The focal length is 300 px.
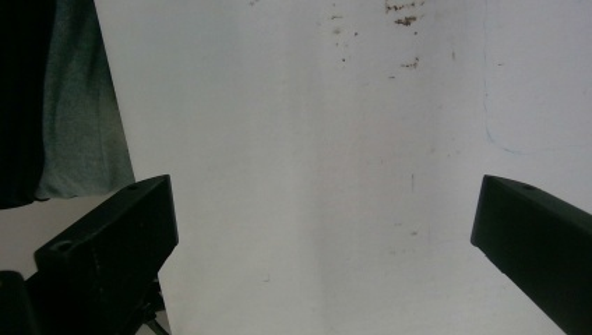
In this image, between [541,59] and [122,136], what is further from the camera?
[122,136]

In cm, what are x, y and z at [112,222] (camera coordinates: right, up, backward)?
(-4.0, -1.2, -6.7)

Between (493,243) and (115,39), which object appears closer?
(493,243)

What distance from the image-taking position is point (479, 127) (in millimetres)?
250

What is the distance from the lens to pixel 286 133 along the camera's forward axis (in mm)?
251

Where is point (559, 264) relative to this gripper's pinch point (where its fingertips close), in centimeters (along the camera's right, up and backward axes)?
(5.3, -1.6, 4.2)

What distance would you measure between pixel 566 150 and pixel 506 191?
241 mm

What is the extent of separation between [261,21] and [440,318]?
309mm

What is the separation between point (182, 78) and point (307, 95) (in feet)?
0.332

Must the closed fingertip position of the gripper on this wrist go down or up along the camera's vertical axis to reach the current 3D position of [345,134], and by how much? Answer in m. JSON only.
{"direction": "up", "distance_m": 0.033}

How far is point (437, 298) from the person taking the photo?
0.281m

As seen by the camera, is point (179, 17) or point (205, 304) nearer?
point (179, 17)

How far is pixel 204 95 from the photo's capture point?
24.4 centimetres

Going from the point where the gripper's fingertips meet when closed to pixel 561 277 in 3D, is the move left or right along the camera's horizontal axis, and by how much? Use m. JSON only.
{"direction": "right", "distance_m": 0.053}

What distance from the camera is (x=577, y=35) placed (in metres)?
0.236

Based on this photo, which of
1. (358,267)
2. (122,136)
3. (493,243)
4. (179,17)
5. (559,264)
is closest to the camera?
(559,264)

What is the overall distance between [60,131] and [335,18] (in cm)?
31.0

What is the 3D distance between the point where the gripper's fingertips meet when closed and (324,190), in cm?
14.9

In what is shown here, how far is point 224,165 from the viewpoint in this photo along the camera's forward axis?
255mm

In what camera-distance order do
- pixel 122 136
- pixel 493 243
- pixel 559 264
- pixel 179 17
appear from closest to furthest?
1. pixel 559 264
2. pixel 493 243
3. pixel 179 17
4. pixel 122 136

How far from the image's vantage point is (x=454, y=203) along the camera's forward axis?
0.263 meters

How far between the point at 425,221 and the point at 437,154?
6.0 cm

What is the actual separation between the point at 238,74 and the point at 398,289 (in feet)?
0.778

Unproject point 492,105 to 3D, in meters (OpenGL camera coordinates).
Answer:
(0.161, 0.051, -0.247)

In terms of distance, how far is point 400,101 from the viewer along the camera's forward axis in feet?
0.807

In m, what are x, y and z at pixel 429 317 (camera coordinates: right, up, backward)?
(0.127, -0.142, -0.285)

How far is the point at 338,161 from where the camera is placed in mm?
255
